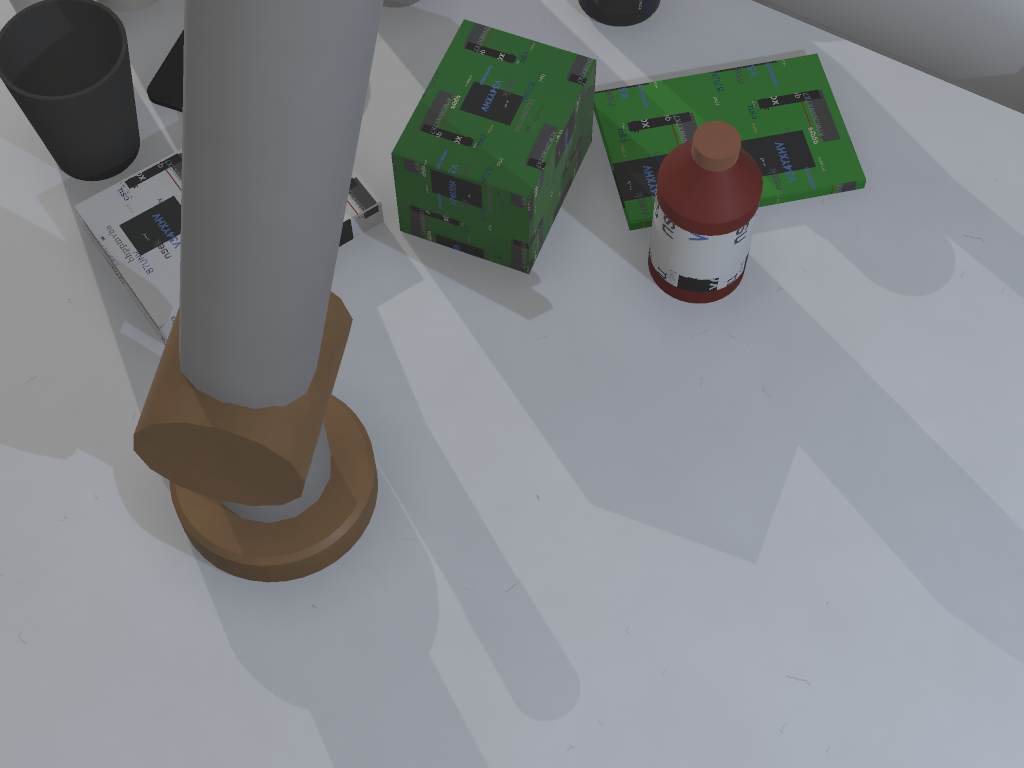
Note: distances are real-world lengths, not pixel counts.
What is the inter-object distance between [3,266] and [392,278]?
274 millimetres

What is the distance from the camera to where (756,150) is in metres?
1.19

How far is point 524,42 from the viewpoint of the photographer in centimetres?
112.8

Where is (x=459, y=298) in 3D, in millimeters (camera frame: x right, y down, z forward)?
(-36, -59, 1137)

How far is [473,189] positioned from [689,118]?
205 mm

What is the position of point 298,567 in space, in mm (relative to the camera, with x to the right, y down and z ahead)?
(-133, 114, 1019)

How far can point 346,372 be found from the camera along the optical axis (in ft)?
3.64

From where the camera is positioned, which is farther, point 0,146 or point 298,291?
point 0,146

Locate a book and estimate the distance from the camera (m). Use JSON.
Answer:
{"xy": [749, 98], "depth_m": 1.208}

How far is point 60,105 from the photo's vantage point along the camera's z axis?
1092 mm

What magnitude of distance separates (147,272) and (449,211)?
0.692 feet

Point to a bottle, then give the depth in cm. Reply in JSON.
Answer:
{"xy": [704, 215], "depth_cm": 104.7}

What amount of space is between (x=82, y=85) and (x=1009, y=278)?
676 mm

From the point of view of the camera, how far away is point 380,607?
1028 mm

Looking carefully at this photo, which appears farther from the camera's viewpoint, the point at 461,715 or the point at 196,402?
the point at 461,715

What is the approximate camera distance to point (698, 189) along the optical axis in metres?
1.04

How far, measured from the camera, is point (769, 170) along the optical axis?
117.7cm

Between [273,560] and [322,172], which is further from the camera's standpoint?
[273,560]

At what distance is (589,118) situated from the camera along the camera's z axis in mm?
1165
